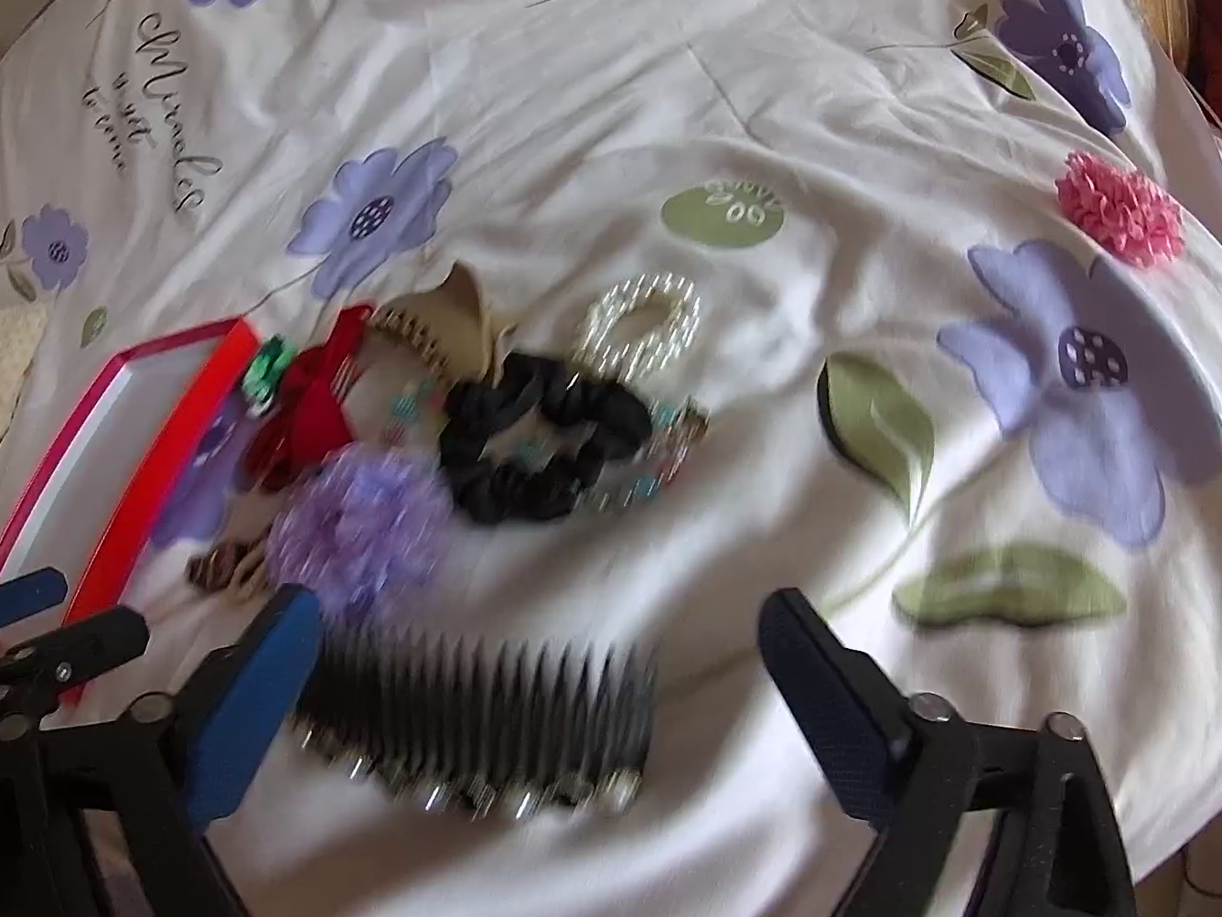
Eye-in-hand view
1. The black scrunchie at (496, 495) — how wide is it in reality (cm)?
6.9 cm.
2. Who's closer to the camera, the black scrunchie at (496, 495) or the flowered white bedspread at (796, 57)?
The black scrunchie.
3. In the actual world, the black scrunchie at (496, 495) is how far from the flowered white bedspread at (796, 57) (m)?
0.453 m.
